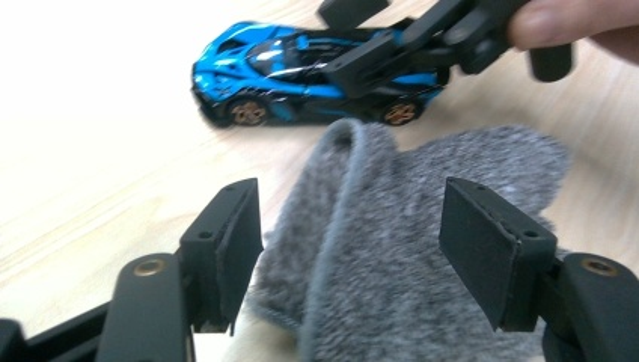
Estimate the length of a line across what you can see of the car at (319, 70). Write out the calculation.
Physical size ≈ 5.5 cm
Opposite edges: (319, 28), (320, 119)
Size in pixels = √((320 − 319)² + (119 − 28)²) = 91 px
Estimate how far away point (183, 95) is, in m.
0.195
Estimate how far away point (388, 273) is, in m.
0.130
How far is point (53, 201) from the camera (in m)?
0.151
